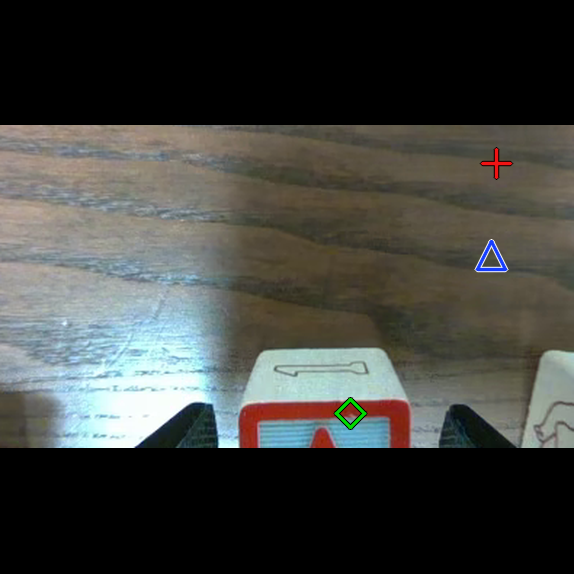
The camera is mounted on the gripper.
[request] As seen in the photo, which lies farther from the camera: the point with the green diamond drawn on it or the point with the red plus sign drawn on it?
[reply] The point with the red plus sign drawn on it is more distant.
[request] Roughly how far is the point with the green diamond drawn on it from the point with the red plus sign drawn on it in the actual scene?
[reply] 6.4cm
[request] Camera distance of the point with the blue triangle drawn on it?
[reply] I'd say 10.4cm.
